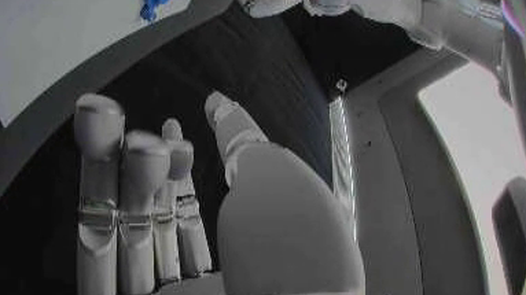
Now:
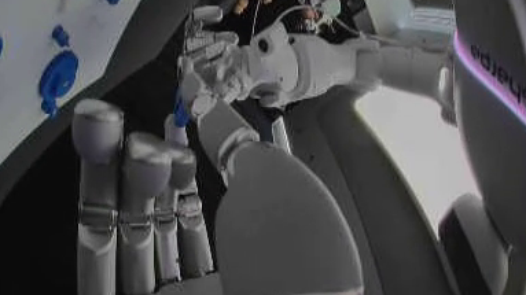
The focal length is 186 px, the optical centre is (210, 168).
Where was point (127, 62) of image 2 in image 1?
[204, 4]
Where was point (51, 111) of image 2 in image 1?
[151, 19]
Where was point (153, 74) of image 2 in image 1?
[217, 33]
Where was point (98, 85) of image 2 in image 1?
[179, 19]
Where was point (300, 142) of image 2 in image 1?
[358, 126]
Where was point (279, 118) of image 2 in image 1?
[337, 99]
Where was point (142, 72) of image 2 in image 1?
[207, 29]
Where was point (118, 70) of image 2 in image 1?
[196, 11]
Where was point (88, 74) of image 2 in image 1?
out of view
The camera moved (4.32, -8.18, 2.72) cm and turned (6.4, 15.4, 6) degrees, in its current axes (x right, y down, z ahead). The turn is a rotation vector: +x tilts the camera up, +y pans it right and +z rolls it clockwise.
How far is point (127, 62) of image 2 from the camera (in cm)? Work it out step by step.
Match in image 1: (204, 4)
Lens distortion: too large to triangulate
Estimated depth ≈ 41.7 cm
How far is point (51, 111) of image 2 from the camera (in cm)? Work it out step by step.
Match in image 1: (151, 19)
Lens distortion: too large to triangulate
Estimated depth ≈ 18.5 cm
